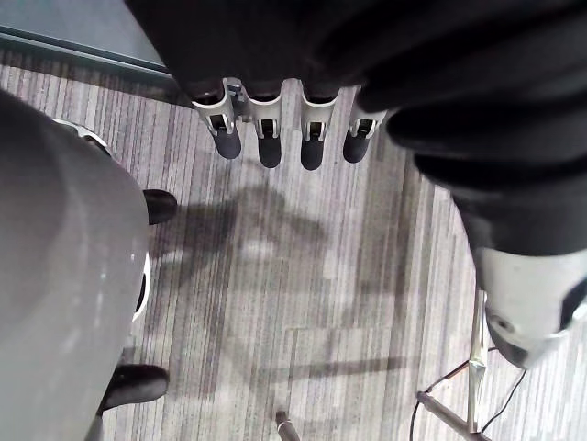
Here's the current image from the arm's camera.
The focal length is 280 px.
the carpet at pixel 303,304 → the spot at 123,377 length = 14.6 inches
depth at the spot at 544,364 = 37.8 inches
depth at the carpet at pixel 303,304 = 25.6 inches
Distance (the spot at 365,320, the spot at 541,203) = 27.3 inches
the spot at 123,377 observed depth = 20.1 inches
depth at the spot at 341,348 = 27.1 inches
